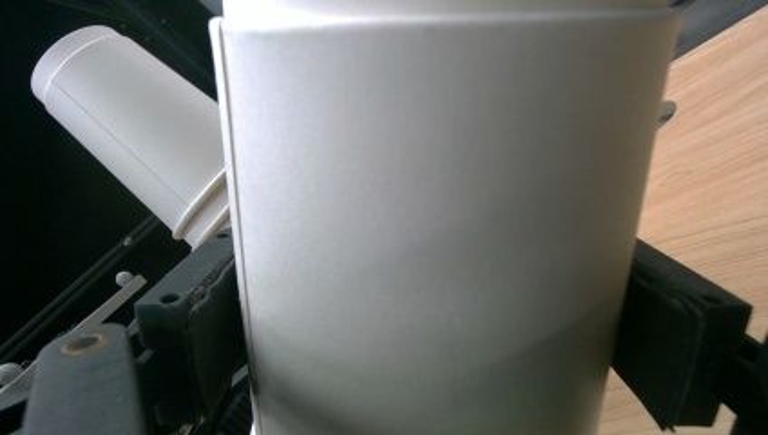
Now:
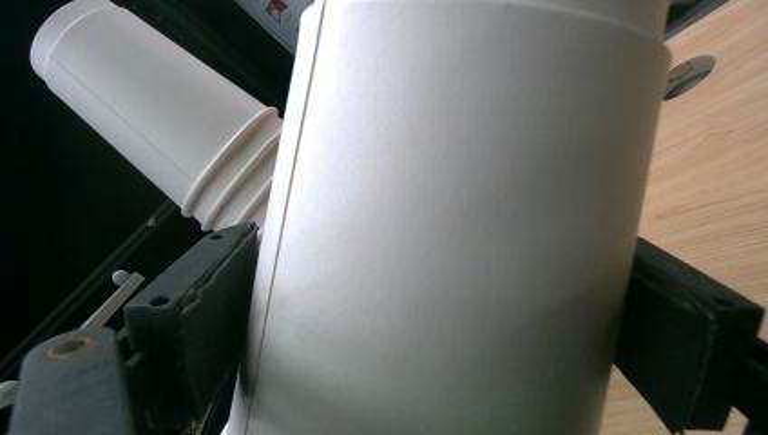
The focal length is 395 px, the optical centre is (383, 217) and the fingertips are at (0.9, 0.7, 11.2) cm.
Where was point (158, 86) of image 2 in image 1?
[156, 112]
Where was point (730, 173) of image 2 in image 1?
[692, 209]
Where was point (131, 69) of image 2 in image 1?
[130, 95]
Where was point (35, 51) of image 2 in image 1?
[36, 78]
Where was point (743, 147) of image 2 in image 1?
[703, 186]
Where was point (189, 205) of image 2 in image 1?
[181, 228]
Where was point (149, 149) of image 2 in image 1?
[144, 172]
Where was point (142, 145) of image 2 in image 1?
[137, 169]
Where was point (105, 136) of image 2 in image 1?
[101, 158]
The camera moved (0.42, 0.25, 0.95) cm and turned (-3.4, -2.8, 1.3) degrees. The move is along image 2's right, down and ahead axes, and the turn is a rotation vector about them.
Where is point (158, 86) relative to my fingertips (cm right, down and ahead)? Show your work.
Same point in image 1: (156, 112)
Lens distortion: small
With the camera's turn undone = (156, 112) rotated by (3.4, 2.8, -1.3) degrees = (175, 95)
Parallax in x = 175 - 158 = 17 px
Pixels from centre = 175 - 383 = -208 px
Depth = (focal length * move right - pixels from centre * move ahead) / parallax = (395 * 0.42 - (-208) * 0.95) / 17 = (165.9 - (-197.6)) / 17 = 363.5 / 17 = 21.4 cm
Right of the camera ≈ -12.3 cm
Down from the camera ≈ -7.2 cm
Offset = (right, down, depth) - fingertips = (-12.3, -7.2, 21.4) - (0.9, 0.7, 11.2) = (-13.2, -7.9, 10.2) cm
Between the fingers? no
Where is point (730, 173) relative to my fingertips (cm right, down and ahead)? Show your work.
Same point in image 1: (692, 209)
Lens distortion: small
With the camera's turn undone = (692, 209) rotated by (3.4, 2.8, -1.3) degrees = (725, 177)
Parallax in x = 725 - 730 = -5 px, too small to triangulate
Depth ≈ 24.0 cm
Right of the camera ≈ 21.4 cm
Down from the camera ≈ -2.7 cm
Offset = (right, down, depth) - fingertips = (21.4, -2.7, 24.0) - (0.9, 0.7, 11.2) = (20.5, -3.4, 12.8) cm
Between the fingers? no
